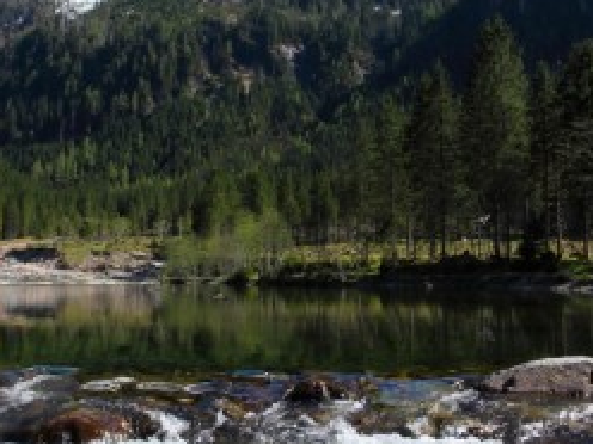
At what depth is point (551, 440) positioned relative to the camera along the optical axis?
1639cm

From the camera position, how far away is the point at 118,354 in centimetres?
3374

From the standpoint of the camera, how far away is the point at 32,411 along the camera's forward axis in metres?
20.0

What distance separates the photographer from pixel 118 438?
55.7ft

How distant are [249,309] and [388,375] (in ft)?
113

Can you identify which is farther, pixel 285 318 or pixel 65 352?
pixel 285 318

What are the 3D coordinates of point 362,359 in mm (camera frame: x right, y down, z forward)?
(2546, 5402, 29453)

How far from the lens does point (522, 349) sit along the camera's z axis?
30.0 meters

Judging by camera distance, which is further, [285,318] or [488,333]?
[285,318]

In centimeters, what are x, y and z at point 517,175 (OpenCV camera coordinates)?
(2333, -492, 8003)

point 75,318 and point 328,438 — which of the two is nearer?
point 328,438

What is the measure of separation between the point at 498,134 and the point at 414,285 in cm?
1922

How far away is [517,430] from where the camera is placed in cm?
1731

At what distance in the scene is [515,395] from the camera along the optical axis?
20947 mm

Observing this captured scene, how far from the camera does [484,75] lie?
259ft

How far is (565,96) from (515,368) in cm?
5854

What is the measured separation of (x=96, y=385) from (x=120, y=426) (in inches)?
291

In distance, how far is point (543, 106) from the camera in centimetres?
7596

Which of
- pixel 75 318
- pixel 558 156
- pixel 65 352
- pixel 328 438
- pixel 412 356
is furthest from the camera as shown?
pixel 558 156

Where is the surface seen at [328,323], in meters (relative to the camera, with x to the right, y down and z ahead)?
(1.88, 6.09, 44.77)

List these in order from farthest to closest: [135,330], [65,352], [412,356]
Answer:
[135,330] → [65,352] → [412,356]

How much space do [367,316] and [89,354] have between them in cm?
1936

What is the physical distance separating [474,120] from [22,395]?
64.6 m
